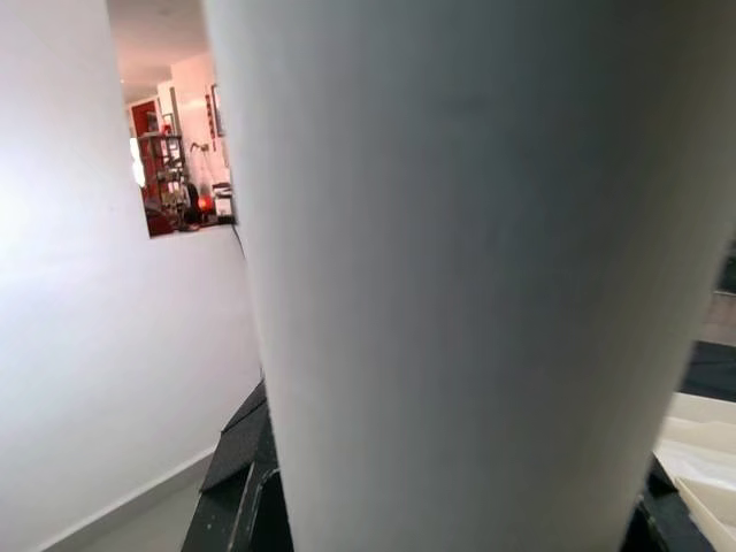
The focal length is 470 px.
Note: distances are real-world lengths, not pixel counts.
Question: Give me the direct distance from pixel column 362, row 183 to pixel column 649, row 110.
Answer: About 3 cm

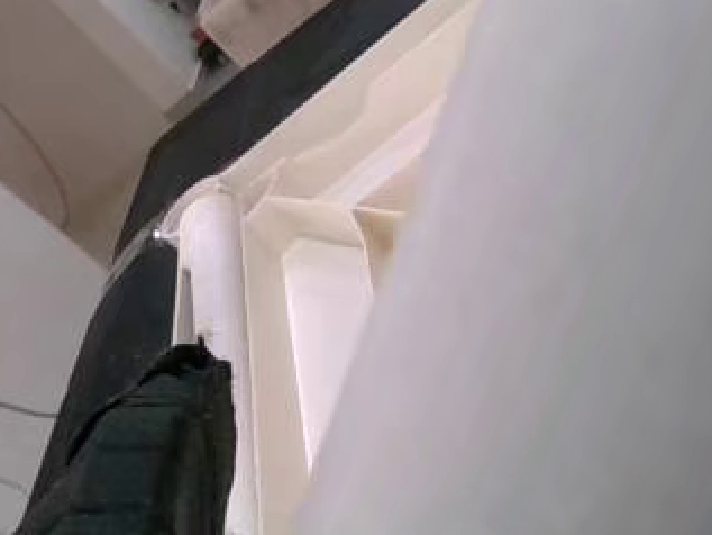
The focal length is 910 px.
Question: Give me the direct distance from pixel column 468, row 506 to pixel column 582, row 277.
Answer: About 2 cm

